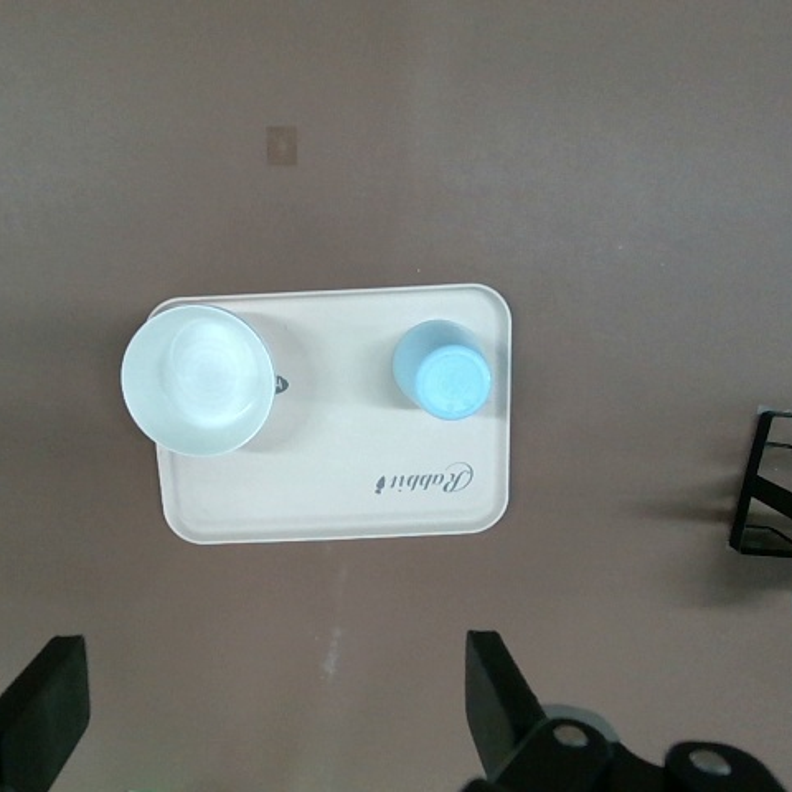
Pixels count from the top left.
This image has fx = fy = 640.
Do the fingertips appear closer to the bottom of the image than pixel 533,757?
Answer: No.
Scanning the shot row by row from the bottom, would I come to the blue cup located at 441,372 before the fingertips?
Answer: No.
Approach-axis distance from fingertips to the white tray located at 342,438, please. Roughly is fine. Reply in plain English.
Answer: I'd say 40cm.
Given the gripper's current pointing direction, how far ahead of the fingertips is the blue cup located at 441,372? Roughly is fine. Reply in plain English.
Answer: It's 29cm.
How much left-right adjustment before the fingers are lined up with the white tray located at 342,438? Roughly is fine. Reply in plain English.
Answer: 3cm right, roughly.
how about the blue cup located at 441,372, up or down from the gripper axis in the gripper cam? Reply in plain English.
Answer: That's a move up.
